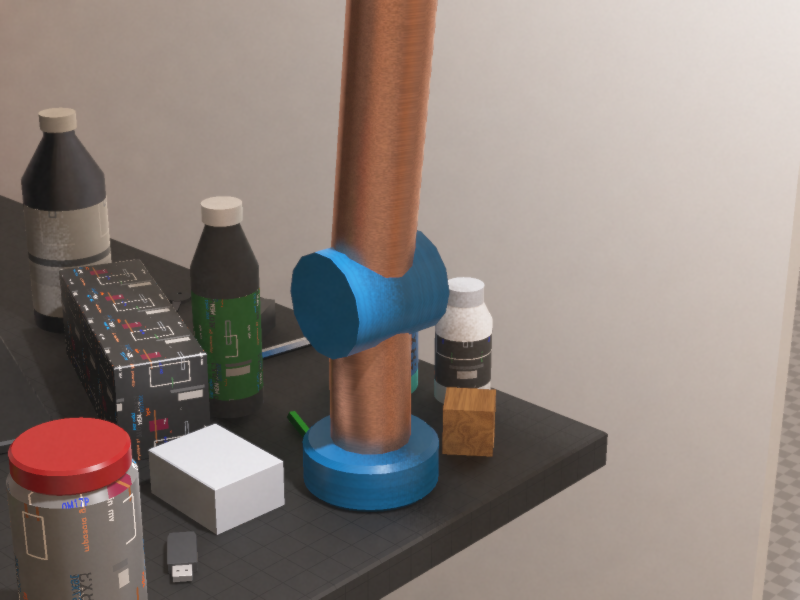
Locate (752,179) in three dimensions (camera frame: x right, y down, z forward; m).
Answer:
(0.291, -0.099, 1.226)

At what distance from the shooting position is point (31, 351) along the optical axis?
123.2cm

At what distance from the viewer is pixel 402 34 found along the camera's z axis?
34.32 inches

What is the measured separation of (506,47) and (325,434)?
49.7cm

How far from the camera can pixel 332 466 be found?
3.235 feet

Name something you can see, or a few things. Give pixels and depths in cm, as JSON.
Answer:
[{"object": "block", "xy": [469, 421], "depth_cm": 105.7}]

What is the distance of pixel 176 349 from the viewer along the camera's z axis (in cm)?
105.5

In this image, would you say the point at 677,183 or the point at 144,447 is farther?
the point at 677,183

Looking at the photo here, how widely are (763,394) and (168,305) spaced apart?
0.516 m

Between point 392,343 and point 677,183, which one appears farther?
point 677,183

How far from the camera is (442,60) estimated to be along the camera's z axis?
56.14 inches

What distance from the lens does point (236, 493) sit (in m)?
0.967

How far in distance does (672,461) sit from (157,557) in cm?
58.8

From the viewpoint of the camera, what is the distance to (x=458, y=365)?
3.692 ft

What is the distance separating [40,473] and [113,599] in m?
0.087

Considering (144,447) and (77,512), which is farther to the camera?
(144,447)

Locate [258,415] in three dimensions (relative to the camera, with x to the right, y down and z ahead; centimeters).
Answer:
(-10.7, 8.7, 112.5)

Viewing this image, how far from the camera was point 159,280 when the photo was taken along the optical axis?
4.526ft
